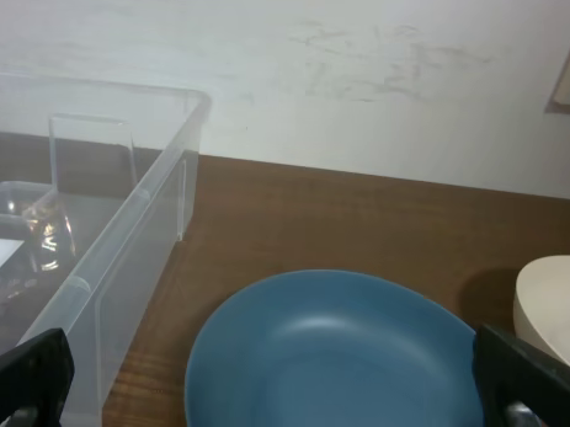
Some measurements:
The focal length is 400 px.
[request] Is the blue bowl located at (328, 351) right of the gripper or left of it?
[reply] Right.
[request] How deep is the blue bowl located at (328, 351) relative to the fingertips, in the gripper's pointing direction? Answer in inches.
[reply] 6.4 in.
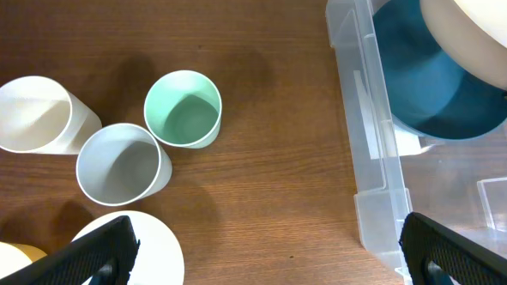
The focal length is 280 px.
[request] Is the blue bowl located at (445, 103) right of the gripper or left of it?
[reply] Right.
[request] How deep is the blue bowl located at (445, 103) relative to the fingertips, in the gripper's pointing direction? Answer in inches.
[reply] 11.6 in.
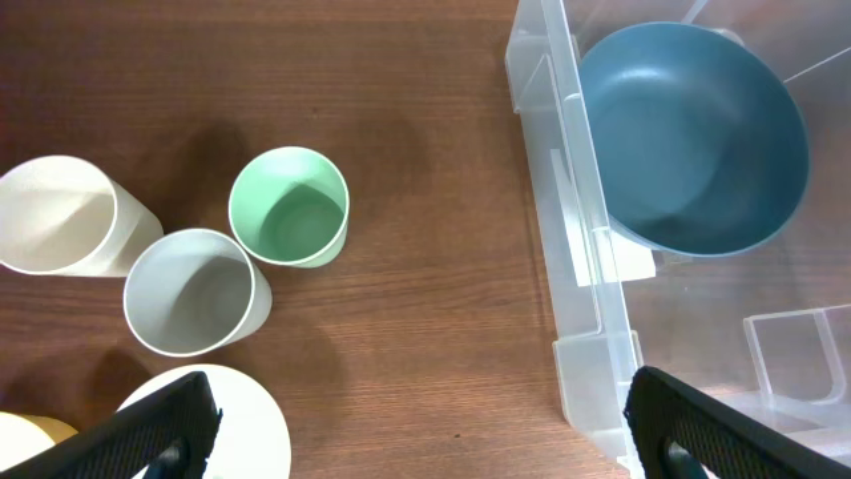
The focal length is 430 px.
[request] Is the blue bowl located at (698, 131) right of the gripper or left of it?
[reply] Right.
[request] How deep is the white plate located at (253, 454) relative to the fingertips, in the gripper's pointing direction? Answer in inches.
[reply] 5.4 in.
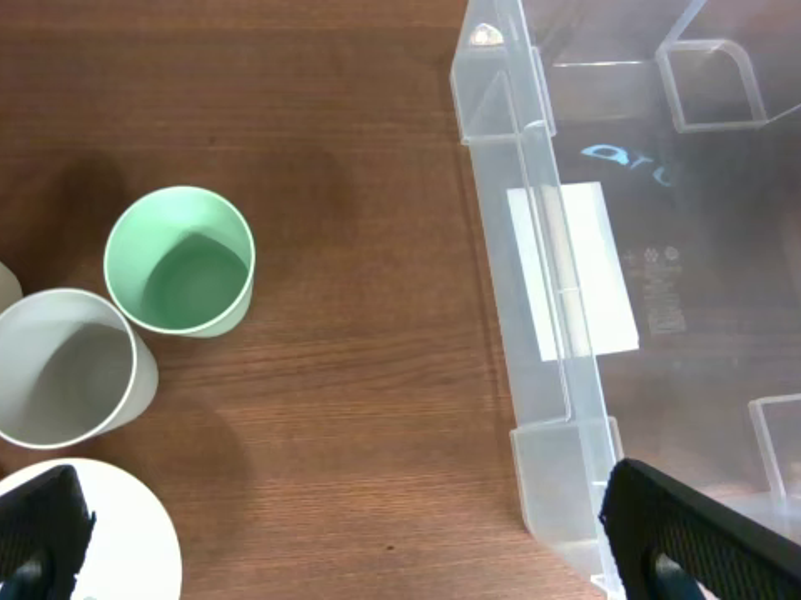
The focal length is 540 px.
[request] Is the white plate located at (134, 569) right of the gripper or left of it?
[reply] Left.
[request] How deep is the green cup located at (181, 240) relative to the fingertips, in the gripper's pointing direction? Answer in inches.
[reply] 9.7 in.
